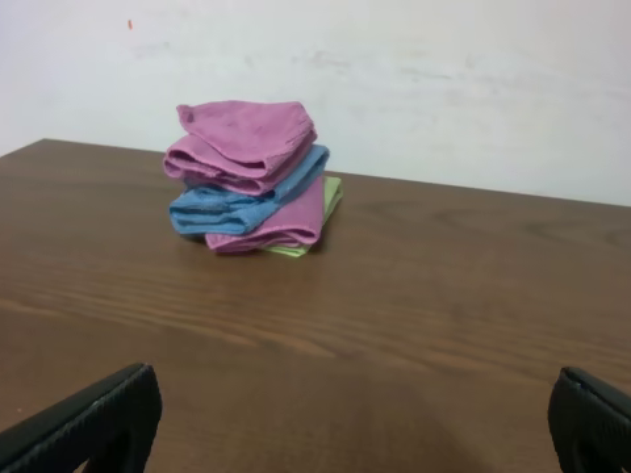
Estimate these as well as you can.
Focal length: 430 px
Input: Determine the distance from point (327, 37) to point (331, 208). (Unit: centimeters) Round it. Return JSON.
Output: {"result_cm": 25}
Input: Can the camera see the folded blue cloth right now? Return JSON.
Output: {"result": true}
Input: From where this photo was taken, how far away is point (505, 213), in centimeters? Round it. Return JSON.
Output: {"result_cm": 53}
